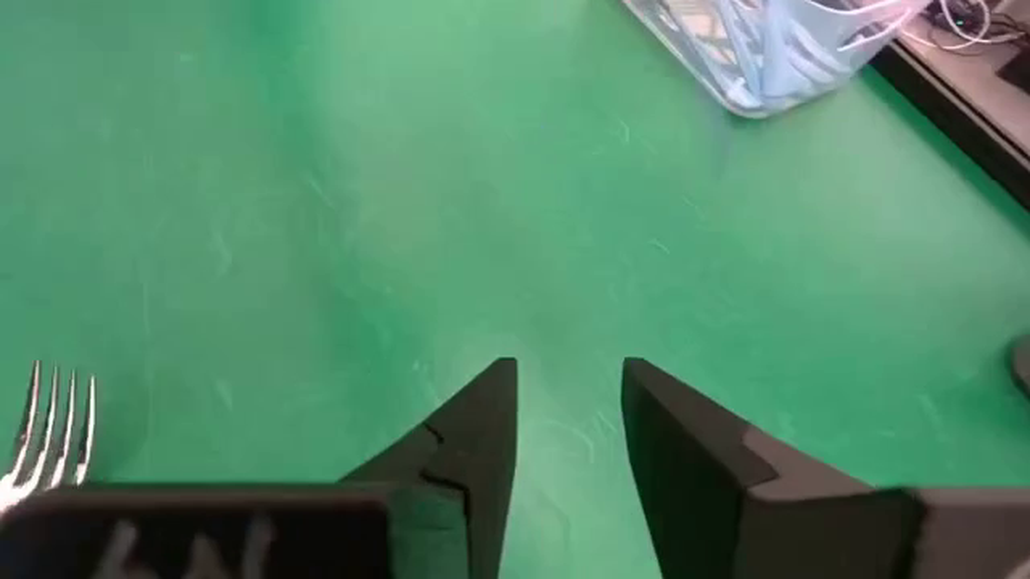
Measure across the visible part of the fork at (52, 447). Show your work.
True size ≈ 2.7 cm
Edge pixels: (16, 437), (90, 458)
Apparent size = √((90 − 16)² + (458 − 437)²) = 77 px
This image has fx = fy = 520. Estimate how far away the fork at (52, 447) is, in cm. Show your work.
Depth = focal length × true size ÷ apparent size = 520 × 2.7 ÷ 77 = 18.2 cm
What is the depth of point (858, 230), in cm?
31.1
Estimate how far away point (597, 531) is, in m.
0.206
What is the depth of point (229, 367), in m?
0.211
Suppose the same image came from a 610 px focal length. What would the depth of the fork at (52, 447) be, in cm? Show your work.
Depth = focal length × true size ÷ apparent size = 610 × 2.7 ÷ 77 = 21.4 cm
